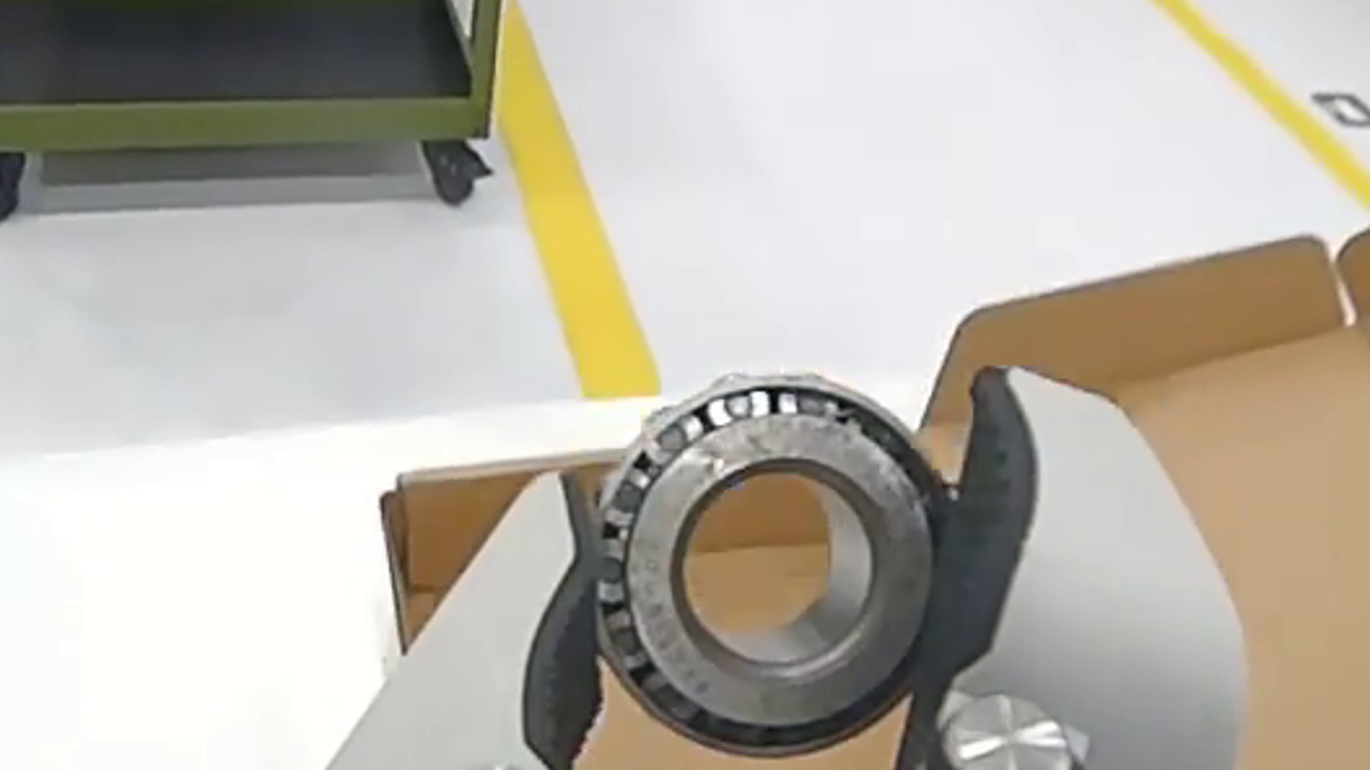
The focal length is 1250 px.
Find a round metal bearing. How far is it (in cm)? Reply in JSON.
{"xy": [818, 677], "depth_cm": 12.3}
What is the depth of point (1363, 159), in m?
2.124
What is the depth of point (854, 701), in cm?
12.4
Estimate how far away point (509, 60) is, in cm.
184.3
